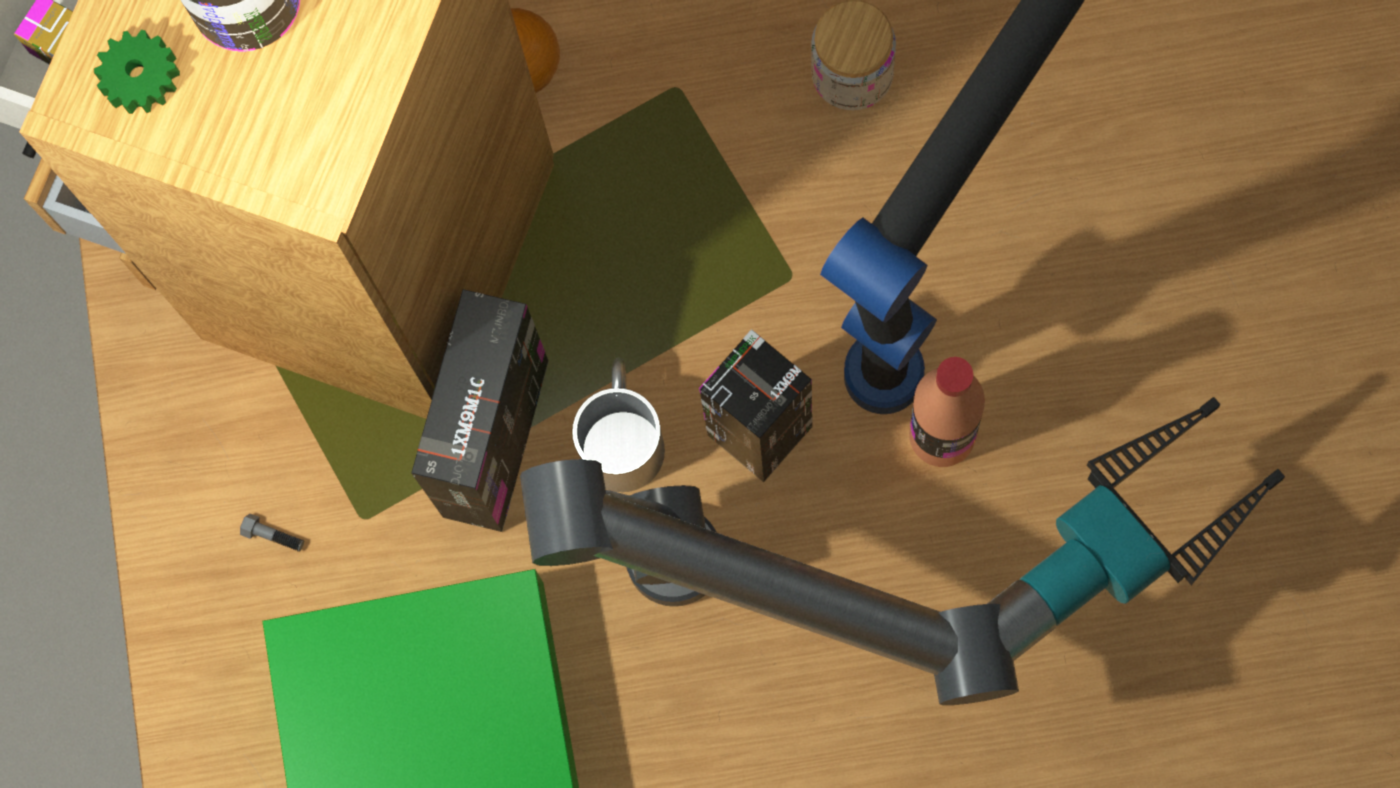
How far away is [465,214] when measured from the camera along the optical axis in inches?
89.33

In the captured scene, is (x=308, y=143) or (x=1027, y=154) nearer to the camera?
(x=308, y=143)

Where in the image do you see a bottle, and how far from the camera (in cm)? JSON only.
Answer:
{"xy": [946, 413], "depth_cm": 231.3}

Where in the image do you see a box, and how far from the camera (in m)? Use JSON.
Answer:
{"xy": [481, 411], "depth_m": 2.295}

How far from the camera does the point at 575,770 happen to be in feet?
7.922

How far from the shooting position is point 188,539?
2.487 m

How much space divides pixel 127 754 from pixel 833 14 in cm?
139.0

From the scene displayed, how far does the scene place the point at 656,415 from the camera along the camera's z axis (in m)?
2.408

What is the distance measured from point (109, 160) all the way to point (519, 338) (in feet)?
1.561

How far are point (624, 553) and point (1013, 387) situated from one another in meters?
0.481

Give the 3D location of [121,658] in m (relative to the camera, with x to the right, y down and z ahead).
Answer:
(-0.700, 0.320, 3.324)

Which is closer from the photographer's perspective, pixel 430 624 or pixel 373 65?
pixel 373 65

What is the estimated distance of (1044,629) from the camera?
2254 millimetres

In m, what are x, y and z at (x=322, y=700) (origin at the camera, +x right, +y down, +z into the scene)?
(-0.326, 0.265, 2.371)

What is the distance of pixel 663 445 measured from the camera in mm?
2465

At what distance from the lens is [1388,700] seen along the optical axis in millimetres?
2410

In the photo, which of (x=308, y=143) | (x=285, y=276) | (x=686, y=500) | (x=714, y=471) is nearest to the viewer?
(x=308, y=143)

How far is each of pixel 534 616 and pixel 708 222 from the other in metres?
0.413

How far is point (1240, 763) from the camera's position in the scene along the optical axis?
2403 millimetres
